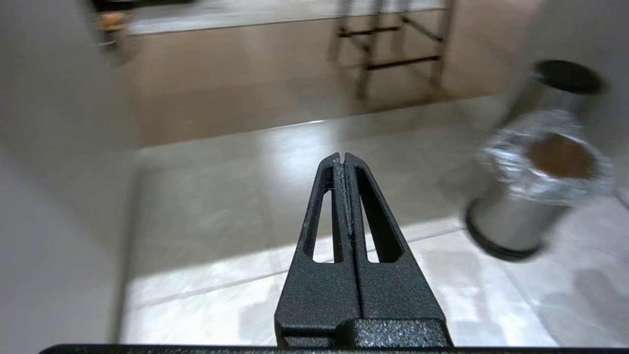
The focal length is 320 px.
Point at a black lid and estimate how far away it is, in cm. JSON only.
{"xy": [562, 74], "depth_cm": 101.6}
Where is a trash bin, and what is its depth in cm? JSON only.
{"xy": [547, 187], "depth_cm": 68.7}
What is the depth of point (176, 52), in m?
1.763
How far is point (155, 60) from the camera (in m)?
1.699
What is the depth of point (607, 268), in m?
0.913
